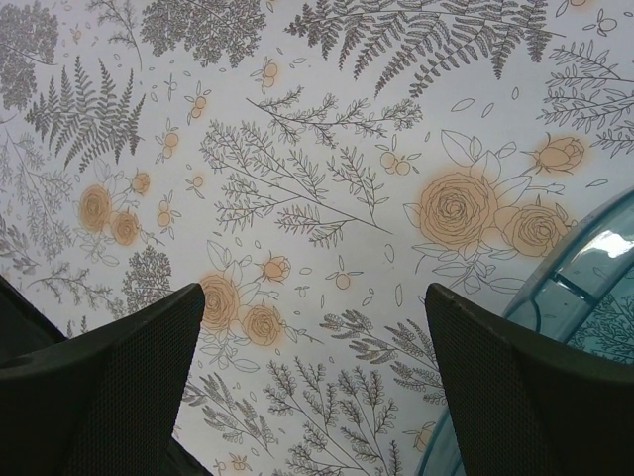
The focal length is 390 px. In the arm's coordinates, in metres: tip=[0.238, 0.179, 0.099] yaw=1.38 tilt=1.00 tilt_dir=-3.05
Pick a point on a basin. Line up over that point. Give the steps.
Basin: at (584, 267)
Where the gripper would land: (376, 284)
Error right in the image: about 0.089 m
Error up in the image: about 0.009 m
Image right, in the arm's axes = (cos(yaw), sin(yaw)) = (cos(1.38), sin(1.38)) = (0.190, 0.982)
Image up, in the arm's axes = (-sin(yaw), cos(yaw)) = (-0.982, 0.190)
Move = error right * image right + error up * image up = 0.089 * (0.190, 0.982) + 0.009 * (-0.982, 0.190) = (0.008, 0.089) m
Goal = tip + move = (0.238, 0.179) + (0.008, 0.089) = (0.246, 0.268) m
Length of the move = sqrt(0.008^2 + 0.089^2) = 0.089 m
Lined up before the move (within 0.02 m)? 0.089 >= 0.02, so no
